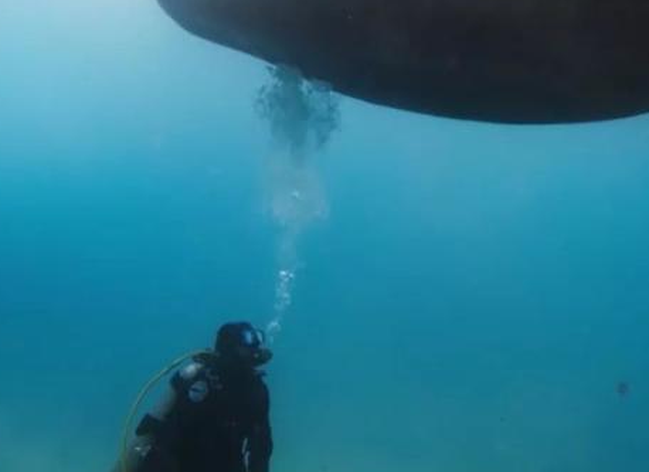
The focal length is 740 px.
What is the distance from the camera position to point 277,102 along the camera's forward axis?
18.7 ft

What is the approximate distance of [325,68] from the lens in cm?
394

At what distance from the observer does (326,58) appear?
3.81 metres

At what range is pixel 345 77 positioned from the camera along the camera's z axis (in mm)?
3966

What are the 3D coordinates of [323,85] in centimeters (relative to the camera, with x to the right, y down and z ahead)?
(0, -89, 431)

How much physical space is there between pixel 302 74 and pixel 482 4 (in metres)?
1.18

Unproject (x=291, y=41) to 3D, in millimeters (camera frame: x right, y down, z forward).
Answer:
(-172, -1007, 3755)

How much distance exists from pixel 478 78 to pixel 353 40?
0.65m

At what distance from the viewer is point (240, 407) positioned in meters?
5.74

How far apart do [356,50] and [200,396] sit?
3.12 meters

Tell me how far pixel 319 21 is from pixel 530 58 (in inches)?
40.2

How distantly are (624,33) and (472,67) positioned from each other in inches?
26.8

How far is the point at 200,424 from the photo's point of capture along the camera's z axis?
565 cm

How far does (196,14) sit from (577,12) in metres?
1.97

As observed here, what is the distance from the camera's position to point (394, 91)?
394cm

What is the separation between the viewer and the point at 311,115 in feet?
19.9

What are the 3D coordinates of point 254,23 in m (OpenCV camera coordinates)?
(-0.36, -1.10, 3.72)

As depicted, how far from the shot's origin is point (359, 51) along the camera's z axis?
3678 millimetres
